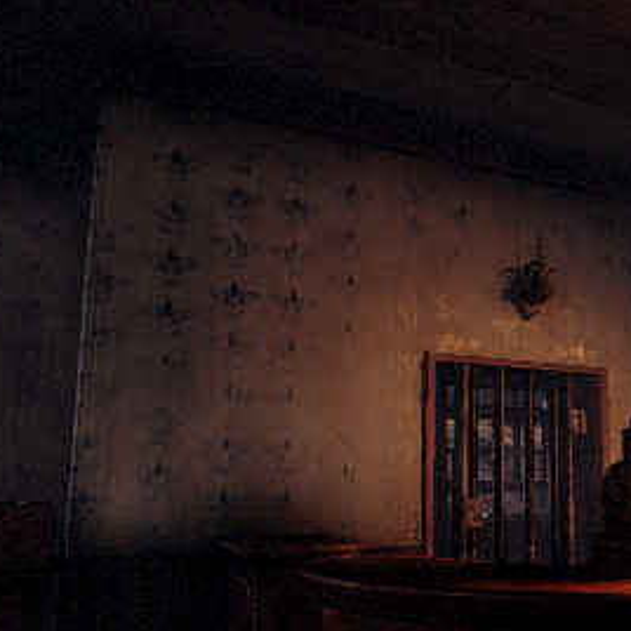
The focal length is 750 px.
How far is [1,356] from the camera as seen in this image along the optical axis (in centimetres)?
657

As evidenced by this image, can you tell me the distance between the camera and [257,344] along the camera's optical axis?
513 cm

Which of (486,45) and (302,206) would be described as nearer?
(486,45)

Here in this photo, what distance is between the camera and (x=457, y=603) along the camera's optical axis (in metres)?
2.60

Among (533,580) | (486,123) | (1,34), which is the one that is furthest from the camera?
(486,123)

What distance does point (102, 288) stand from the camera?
4931 millimetres

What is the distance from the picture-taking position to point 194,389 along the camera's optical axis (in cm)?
496

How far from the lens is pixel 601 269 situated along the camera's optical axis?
6.11 m

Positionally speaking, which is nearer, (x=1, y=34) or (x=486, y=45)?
(x=486, y=45)

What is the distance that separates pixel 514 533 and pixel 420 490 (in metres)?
2.82

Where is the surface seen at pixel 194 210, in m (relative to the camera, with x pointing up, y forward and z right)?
(0.66, 5.19, -0.73)

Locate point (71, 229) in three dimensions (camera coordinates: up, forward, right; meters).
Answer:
(0.69, 6.92, -1.97)

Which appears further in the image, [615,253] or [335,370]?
[615,253]

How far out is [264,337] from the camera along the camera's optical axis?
16.9 ft

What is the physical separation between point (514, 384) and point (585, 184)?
2553 millimetres

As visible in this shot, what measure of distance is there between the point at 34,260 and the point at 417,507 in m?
3.80

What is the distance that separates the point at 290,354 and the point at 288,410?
381 millimetres

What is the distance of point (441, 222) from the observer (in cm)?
572

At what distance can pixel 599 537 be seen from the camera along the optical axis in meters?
2.84

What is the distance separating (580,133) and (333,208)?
1.97 m

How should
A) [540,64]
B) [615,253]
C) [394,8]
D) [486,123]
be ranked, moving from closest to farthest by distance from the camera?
[394,8]
[540,64]
[486,123]
[615,253]

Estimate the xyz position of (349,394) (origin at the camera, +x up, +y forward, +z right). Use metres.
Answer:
(-0.56, 5.25, 0.27)

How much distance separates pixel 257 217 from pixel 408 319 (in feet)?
4.14
